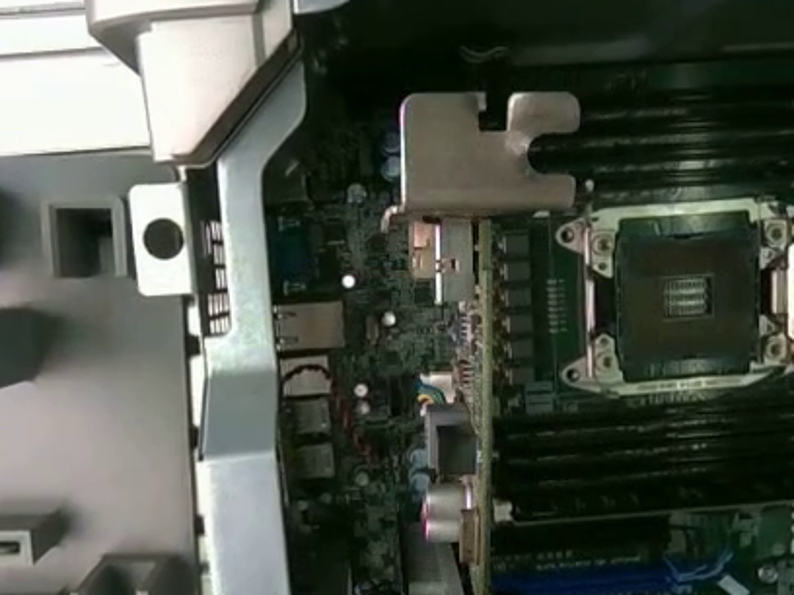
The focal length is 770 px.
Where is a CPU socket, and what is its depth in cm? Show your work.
Pixel: (684, 280)
Edges: (584, 299), (784, 293)
Span in pixels = √((784 − 584)² + (299 − 293)²) = 200 px
Physical span ≈ 8.0 cm
Depth = focal length × physical span ÷ span in pixels = 770 × 8.0 ÷ 200 = 30.8 cm
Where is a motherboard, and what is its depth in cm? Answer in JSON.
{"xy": [693, 409], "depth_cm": 31.4}
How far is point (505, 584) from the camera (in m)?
0.32
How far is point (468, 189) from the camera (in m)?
0.13
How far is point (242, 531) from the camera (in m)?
0.16
